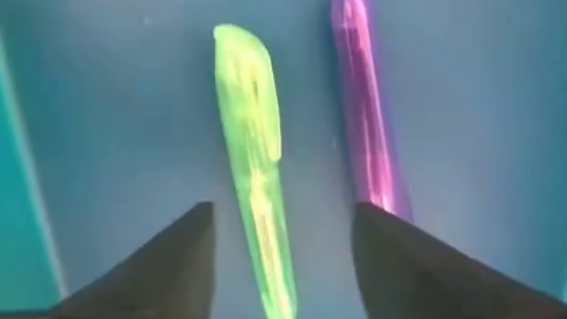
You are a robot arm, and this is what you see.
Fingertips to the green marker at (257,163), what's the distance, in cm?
1.9 cm
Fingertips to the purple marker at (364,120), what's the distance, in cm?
3.5 cm
